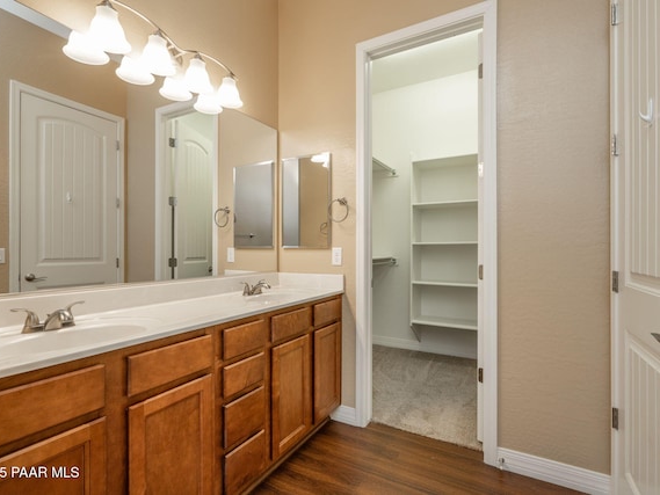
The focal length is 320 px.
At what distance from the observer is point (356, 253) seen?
7.13 ft

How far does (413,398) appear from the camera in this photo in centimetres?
249

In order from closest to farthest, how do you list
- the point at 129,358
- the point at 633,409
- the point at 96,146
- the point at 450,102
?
the point at 129,358
the point at 633,409
the point at 96,146
the point at 450,102

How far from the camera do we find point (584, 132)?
5.10ft

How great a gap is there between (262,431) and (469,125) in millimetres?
3293

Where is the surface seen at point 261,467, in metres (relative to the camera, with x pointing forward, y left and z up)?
(1.52, 0.32, -1.04)

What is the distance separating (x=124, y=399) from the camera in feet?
3.34

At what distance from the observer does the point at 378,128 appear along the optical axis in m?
3.77

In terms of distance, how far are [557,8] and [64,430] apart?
8.63ft

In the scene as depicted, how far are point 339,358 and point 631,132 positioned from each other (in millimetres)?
1922

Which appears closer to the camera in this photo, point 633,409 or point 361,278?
point 633,409

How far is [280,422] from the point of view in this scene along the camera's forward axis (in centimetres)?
165

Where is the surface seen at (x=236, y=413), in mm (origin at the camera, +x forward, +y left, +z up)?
(1392, 405, -717)

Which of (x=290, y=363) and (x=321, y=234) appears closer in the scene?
(x=290, y=363)

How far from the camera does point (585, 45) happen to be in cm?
154

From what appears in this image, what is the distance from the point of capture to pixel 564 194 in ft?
5.26

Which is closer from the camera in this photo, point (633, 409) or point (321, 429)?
point (633, 409)

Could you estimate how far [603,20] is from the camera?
151 cm

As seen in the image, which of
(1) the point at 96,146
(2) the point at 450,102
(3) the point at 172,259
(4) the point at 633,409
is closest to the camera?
(4) the point at 633,409

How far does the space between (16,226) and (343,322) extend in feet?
5.70

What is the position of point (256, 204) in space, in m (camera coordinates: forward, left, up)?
(2.40, 0.54, 0.32)

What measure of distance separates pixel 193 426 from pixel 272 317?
567mm

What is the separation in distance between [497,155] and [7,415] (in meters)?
2.15
